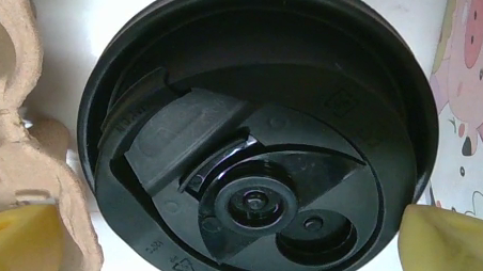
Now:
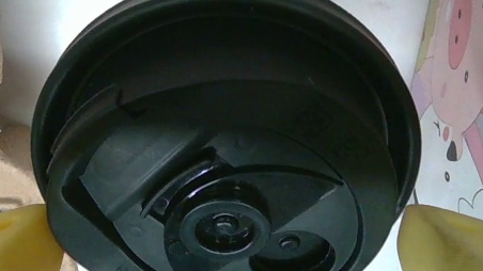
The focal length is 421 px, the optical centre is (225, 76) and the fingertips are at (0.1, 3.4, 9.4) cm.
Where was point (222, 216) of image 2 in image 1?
[253, 193]
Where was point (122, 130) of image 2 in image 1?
[166, 109]
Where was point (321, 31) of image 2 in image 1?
[349, 22]
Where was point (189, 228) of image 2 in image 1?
[223, 203]
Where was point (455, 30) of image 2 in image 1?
[471, 31]
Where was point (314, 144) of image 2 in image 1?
[340, 126]
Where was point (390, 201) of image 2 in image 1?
[409, 183]
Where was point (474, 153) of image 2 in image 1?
out of view
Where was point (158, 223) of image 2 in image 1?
[193, 199]
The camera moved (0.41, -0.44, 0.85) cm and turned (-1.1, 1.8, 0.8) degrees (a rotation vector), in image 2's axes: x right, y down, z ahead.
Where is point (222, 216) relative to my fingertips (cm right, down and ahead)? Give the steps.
Match in image 1: (253, 193)
Lens distortion: small
Corrected for the turn = (253, 193) rotated by (1.1, -1.8, -0.8) degrees = (241, 184)
Shift in y = 184 − 216 = -32 px
Pixels from centre = 184 − 76 = 108 px
Depth = (focal length × move down − pixels from centre × move ahead) / shift = (421 × (-0.44) − 108 × 0.85) / (-32) = (-185.24 − 91.8) / (-32) = -277.04 / (-32) = 8.7 cm
Right of the camera = (x − centre x) × depth / focal length = (222 − 225) × 8.7 / 421 = -0.1 cm
Down from the camera = (y − centre y) × depth / focal length = (216 − 76) × 8.7 / 421 = 2.9 cm
Offset = (right, down, depth) − fingertips = (-0.1, 2.9, 8.7) − (0.1, 3.4, 9.4) = (-0.2, -0.5, -0.7) cm
Is that point where the fingertips would close? yes
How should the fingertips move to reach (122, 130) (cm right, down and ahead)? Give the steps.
Match in image 1: (166, 109)
Lens distortion: small
Corrected for the turn = (166, 109) rotated by (1.1, -1.8, -0.8) degrees = (153, 102)
Shift in x = 153 − 122 = 31 px
Pixels from centre = 153 − 225 = -72 px
Depth = (focal length × move right − pixels from centre × move ahead) / shift = (421 × 0.41 − (-72) × 0.85) / 31 = (172.61 − (-61.2)) / 31 = 233.81 / 31 = 7.5 cm
Right of the camera = (x − centre x) × depth / focal length = (122 − 225) × 7.5 / 421 = -1.8 cm
Down from the camera = (y − centre y) × depth / focal length = (130 − 76) × 7.5 / 421 = 1.0 cm
Offset = (right, down, depth) − fingertips = (-1.8, 1.0, 7.5) − (0.1, 3.4, 9.4) = (-1.9, -2.4, -1.9) cm
Is that point where the fingertips would close? no
